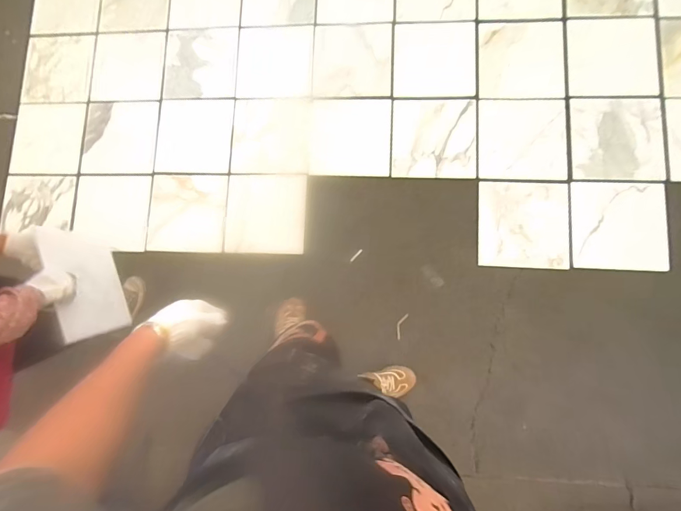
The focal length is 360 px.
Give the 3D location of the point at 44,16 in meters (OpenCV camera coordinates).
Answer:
(-1.199, -0.965, 1.438)

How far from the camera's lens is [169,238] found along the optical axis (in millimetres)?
1342

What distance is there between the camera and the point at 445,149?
1274 millimetres

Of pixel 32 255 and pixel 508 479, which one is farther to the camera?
pixel 508 479

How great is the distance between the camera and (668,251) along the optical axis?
1.171 m

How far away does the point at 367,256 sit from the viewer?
1.307 meters

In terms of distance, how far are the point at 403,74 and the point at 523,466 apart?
1.439 meters

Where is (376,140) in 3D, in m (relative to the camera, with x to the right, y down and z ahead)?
(0.134, -0.429, 1.333)

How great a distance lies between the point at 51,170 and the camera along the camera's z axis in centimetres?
136.9

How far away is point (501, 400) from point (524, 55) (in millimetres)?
1203

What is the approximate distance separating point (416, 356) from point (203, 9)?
1.568m

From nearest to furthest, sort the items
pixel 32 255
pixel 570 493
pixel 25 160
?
1. pixel 32 255
2. pixel 570 493
3. pixel 25 160

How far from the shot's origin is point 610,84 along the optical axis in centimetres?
122.8

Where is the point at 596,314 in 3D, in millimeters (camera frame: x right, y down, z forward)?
(1053, 243, 1462)

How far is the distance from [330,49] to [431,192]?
2.237ft

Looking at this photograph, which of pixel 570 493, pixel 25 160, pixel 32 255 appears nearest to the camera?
pixel 32 255

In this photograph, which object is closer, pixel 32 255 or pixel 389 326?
pixel 32 255

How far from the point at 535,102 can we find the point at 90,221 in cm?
167.8

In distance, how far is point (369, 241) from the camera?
1.303 meters

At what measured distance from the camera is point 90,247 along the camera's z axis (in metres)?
1.016

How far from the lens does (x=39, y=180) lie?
1.360 metres

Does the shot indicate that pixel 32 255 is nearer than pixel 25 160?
Yes

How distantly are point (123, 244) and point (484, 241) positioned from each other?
1325mm
